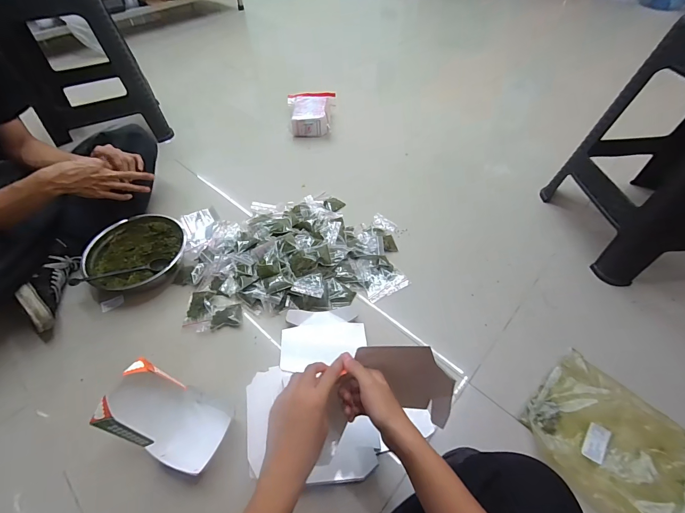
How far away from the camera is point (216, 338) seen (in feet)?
2.322

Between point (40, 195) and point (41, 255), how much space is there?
6.31 inches

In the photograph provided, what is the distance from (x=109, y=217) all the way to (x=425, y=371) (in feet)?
2.888

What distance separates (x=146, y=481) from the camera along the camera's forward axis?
519 mm

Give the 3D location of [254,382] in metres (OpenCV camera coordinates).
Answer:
(-0.174, 0.248, 0.649)

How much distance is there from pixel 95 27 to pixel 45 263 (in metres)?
0.708

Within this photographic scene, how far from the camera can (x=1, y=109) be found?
0.792 metres

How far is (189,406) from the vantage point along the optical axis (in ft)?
2.002

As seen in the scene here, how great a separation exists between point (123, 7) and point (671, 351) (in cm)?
273.6

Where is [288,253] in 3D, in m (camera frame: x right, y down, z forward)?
(-0.131, -0.008, 0.807)

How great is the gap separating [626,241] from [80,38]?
2.370 m

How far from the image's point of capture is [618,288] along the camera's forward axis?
822 millimetres

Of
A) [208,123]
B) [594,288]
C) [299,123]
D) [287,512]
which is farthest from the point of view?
[208,123]

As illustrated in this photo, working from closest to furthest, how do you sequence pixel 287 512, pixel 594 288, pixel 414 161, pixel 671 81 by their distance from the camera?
pixel 287 512 < pixel 671 81 < pixel 594 288 < pixel 414 161

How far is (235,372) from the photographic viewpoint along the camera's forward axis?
0.668 metres

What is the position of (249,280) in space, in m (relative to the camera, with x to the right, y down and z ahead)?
(-0.216, 0.055, 0.760)

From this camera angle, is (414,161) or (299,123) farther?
(414,161)

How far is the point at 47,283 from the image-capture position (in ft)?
2.464

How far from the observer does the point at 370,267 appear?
81.6 cm

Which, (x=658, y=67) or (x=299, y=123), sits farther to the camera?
(x=299, y=123)

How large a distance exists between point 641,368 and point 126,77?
169.1 centimetres

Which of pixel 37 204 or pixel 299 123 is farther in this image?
pixel 299 123

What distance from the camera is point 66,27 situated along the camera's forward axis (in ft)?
5.337
